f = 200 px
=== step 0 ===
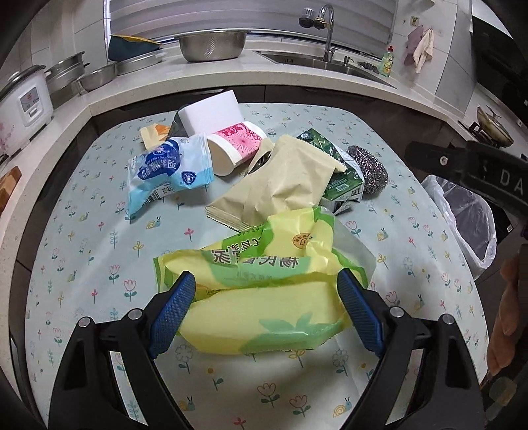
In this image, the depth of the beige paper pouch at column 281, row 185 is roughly 18.9 centimetres.
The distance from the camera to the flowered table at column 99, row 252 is 18.2 centimetres.
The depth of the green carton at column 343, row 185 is 20.3 centimetres.
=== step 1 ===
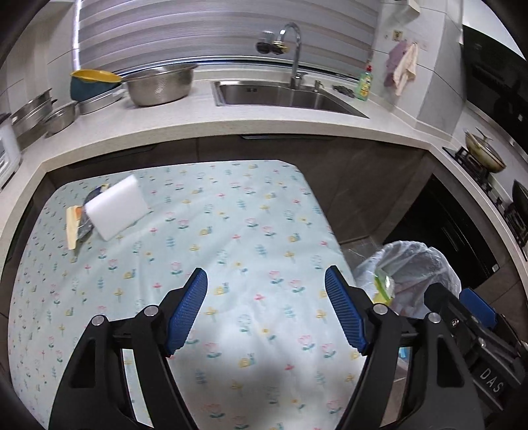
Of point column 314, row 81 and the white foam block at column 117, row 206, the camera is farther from point column 314, row 81.
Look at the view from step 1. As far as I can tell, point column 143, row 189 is 35.5 centimetres from the camera.
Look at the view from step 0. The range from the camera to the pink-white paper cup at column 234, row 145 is 24.0 centimetres.
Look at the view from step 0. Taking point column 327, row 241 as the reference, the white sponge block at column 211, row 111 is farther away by 13.5 centimetres.
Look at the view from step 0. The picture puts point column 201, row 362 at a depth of 13.2 centimetres.
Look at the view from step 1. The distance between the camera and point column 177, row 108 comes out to 49.3 centimetres.
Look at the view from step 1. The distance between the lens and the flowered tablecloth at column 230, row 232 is 30.8 centimetres.
